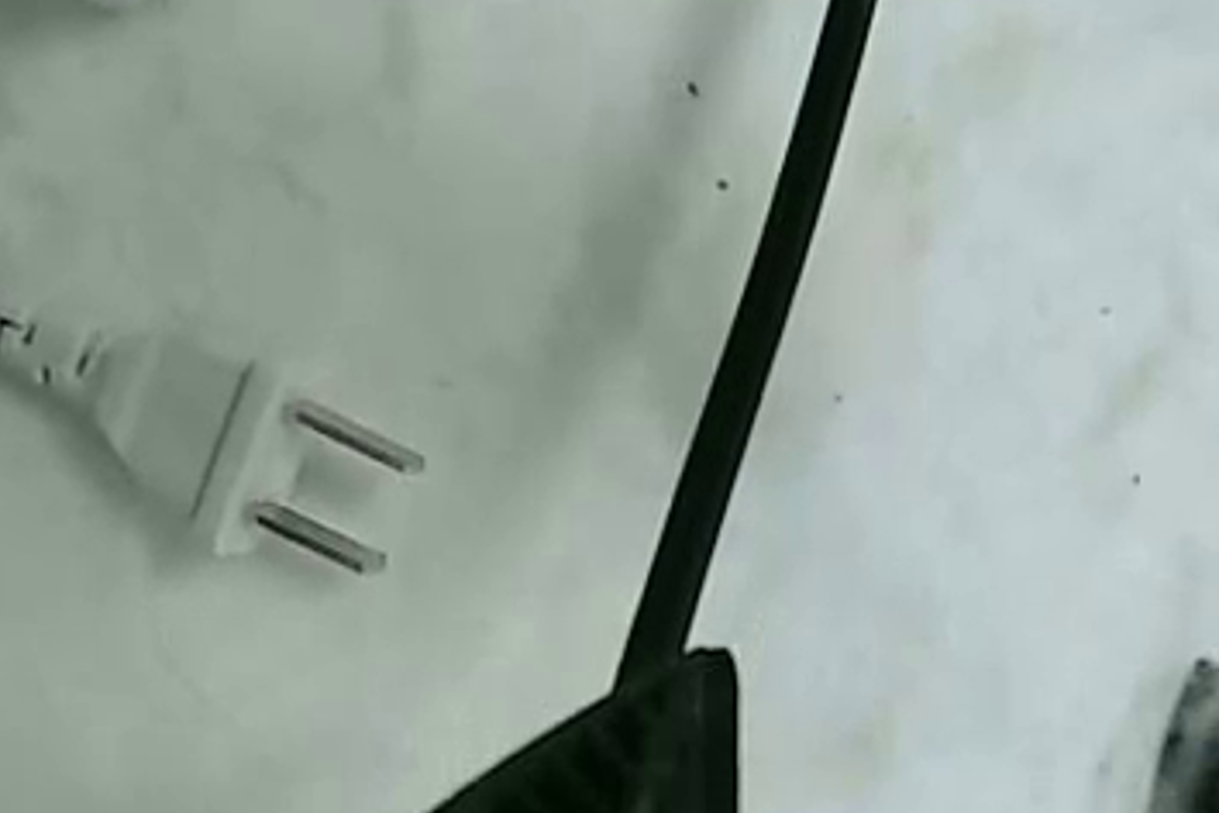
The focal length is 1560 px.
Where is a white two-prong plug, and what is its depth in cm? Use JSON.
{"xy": [208, 428], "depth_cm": 18.6}
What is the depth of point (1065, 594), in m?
0.189
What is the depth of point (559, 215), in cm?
18.7
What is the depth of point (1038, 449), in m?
0.188
